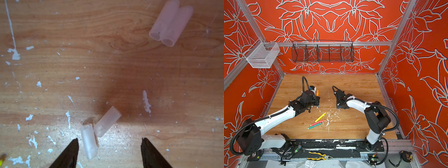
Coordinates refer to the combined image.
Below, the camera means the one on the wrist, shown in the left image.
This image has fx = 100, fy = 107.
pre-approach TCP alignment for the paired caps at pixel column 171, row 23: 69 millimetres right, 96 millimetres up.
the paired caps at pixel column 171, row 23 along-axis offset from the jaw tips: 66 millimetres.
